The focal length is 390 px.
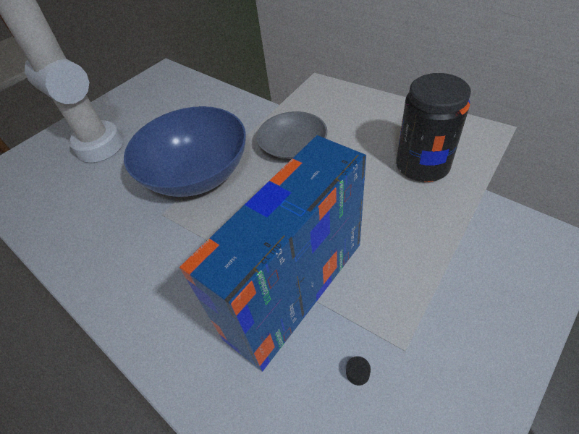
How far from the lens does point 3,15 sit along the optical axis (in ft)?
1.706

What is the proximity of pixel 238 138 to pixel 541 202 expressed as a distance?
0.726 metres

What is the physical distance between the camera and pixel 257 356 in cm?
39.9

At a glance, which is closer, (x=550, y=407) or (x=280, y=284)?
(x=280, y=284)

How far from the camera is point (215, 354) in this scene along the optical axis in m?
0.452

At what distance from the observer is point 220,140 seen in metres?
0.668

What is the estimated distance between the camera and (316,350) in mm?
443

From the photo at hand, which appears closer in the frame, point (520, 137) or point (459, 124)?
point (459, 124)

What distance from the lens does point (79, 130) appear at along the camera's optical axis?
66.1 cm

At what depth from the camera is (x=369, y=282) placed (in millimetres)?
490

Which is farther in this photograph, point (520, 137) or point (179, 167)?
point (520, 137)

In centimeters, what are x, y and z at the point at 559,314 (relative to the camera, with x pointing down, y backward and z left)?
(11.1, -44.2, -30.8)

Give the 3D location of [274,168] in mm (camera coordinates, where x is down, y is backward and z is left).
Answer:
(-80, -640, 24)

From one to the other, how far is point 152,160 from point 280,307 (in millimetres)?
382

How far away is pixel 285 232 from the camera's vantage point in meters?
0.346

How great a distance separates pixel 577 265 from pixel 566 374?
2.844 ft

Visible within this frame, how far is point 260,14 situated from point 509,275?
954mm
